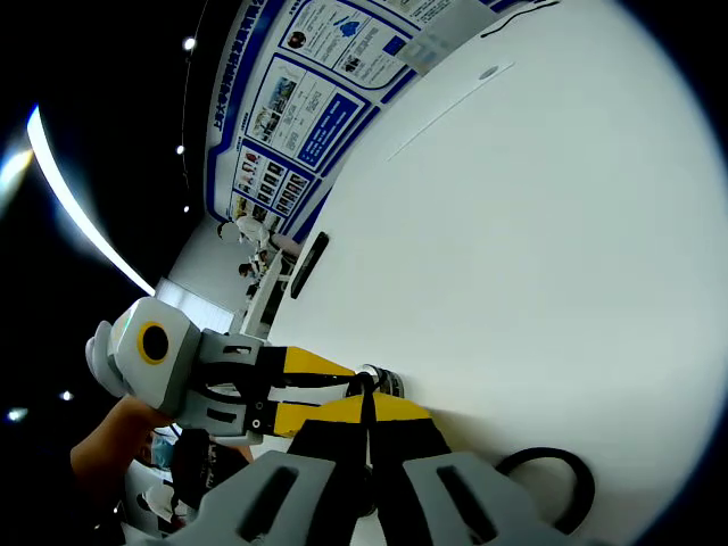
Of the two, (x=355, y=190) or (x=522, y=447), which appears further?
(x=355, y=190)

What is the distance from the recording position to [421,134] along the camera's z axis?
0.330m

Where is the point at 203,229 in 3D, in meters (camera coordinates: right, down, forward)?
(-3.124, -0.984, 3.695)

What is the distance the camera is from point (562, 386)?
0.062 m

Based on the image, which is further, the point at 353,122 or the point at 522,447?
the point at 353,122

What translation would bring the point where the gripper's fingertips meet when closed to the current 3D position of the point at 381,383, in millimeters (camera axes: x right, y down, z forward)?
(3, -3, 4)

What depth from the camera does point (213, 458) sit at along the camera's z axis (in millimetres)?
549

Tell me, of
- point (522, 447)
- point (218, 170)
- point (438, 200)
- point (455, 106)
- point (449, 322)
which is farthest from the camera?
point (218, 170)

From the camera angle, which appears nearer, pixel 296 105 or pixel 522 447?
pixel 522 447

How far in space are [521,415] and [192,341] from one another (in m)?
0.209

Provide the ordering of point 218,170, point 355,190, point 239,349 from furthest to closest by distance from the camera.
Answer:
1. point 218,170
2. point 355,190
3. point 239,349

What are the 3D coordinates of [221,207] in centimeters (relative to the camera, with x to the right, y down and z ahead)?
(-252.7, -126.5, 343.8)

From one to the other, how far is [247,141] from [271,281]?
179.3 centimetres

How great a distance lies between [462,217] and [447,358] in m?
0.101

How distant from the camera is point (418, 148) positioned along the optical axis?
31.0 centimetres

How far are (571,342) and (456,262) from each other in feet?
0.301

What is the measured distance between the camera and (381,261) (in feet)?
0.794

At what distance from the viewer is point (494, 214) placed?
0.135 metres

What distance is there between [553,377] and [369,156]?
2.127 ft

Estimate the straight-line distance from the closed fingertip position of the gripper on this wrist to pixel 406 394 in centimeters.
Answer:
2.0

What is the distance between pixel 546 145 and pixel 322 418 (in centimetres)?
20.1

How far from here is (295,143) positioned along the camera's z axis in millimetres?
2244

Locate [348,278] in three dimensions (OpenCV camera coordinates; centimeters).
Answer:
(-2.5, -0.4, 29.8)

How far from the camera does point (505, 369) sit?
0.291 feet

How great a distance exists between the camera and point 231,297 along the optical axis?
366.9 cm

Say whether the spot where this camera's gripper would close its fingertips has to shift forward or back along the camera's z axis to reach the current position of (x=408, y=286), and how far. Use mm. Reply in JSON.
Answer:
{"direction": "forward", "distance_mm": 57}

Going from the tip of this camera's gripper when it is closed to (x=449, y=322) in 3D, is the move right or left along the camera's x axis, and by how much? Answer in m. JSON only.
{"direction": "right", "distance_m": 0.042}
